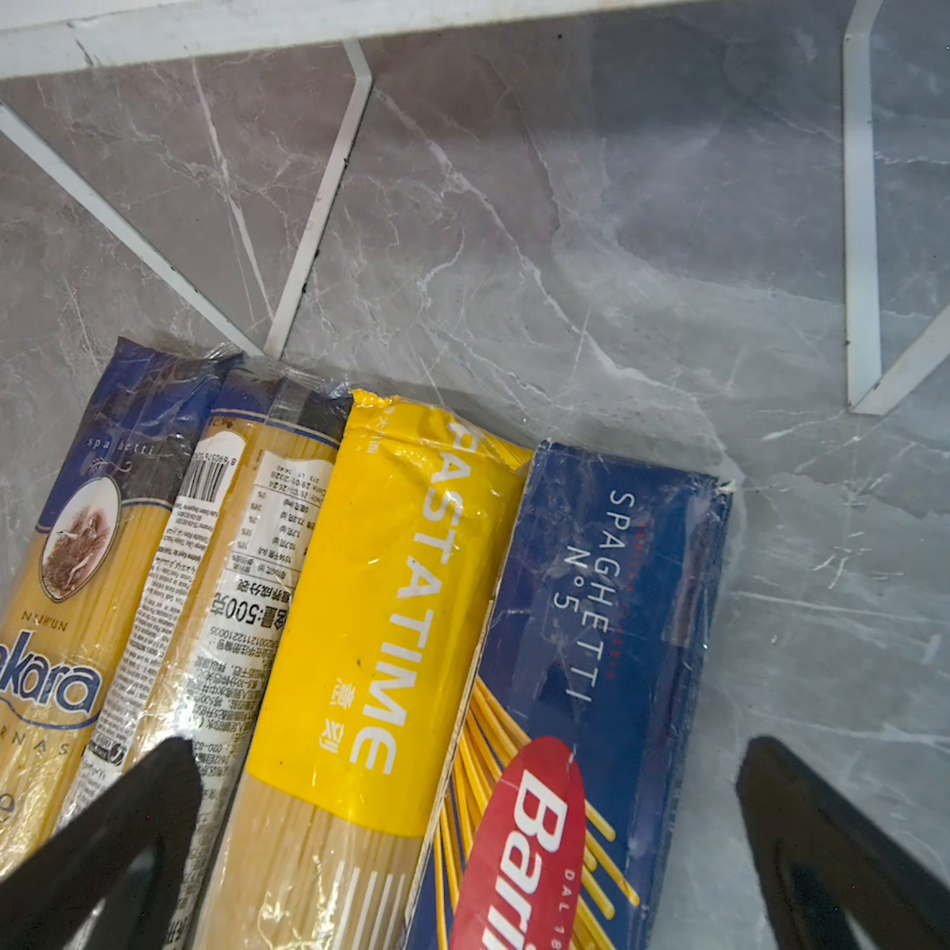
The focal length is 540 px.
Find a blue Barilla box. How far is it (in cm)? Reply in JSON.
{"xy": [606, 616], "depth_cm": 17.6}
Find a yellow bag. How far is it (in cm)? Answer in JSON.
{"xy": [384, 592], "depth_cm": 20.4}
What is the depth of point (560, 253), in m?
0.274
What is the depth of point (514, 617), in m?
0.184
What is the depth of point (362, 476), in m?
0.226
